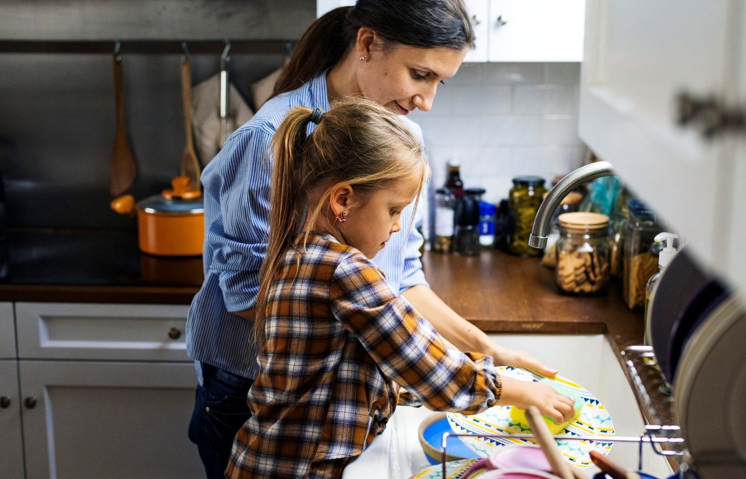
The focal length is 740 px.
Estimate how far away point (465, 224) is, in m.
2.355
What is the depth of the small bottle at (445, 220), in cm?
237.9
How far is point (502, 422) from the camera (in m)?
1.093
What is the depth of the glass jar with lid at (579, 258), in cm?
193.7
